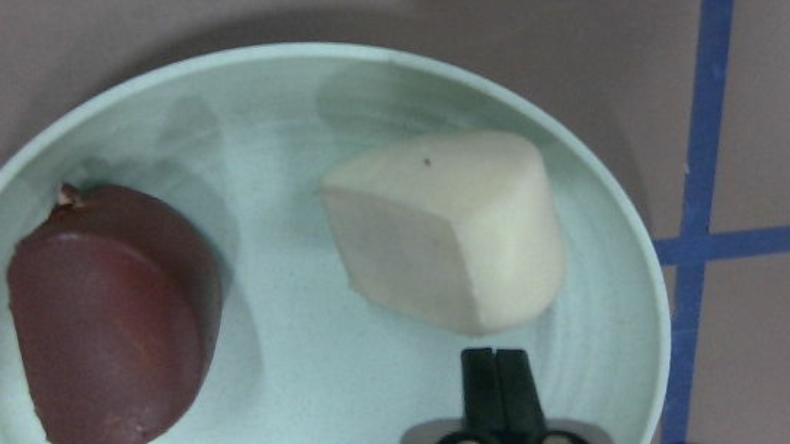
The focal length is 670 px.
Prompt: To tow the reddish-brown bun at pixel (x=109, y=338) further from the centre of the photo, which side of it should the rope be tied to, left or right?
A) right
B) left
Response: B) left

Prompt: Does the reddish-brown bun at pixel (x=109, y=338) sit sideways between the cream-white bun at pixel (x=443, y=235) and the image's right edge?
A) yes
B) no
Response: B) no

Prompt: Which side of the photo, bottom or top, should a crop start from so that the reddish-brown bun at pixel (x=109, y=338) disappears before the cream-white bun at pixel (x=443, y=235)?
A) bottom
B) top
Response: A) bottom

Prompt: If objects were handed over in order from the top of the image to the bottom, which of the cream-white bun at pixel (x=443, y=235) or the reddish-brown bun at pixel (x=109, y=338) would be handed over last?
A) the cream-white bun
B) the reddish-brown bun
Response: B) the reddish-brown bun

